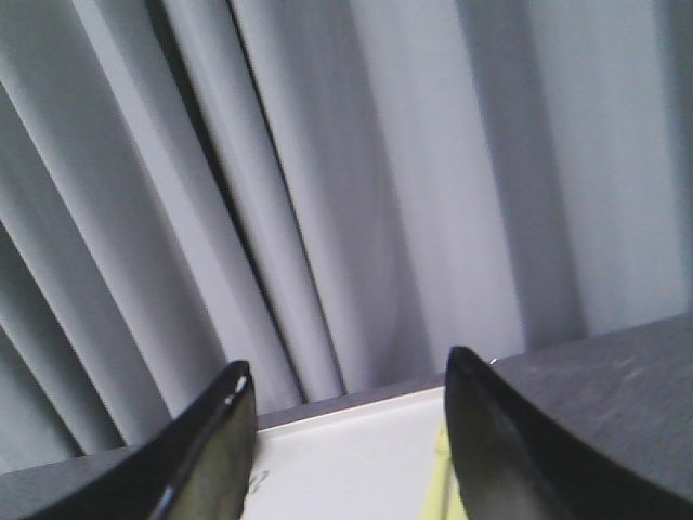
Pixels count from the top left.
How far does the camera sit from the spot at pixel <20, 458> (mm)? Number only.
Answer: 747
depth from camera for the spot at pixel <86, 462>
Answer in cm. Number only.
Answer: 70.9
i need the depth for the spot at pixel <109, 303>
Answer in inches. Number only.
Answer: 27.5
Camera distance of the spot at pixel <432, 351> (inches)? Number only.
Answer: 26.4
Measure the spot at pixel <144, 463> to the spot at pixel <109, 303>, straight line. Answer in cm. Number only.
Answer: 68.3
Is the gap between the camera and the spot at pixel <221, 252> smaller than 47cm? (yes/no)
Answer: No.
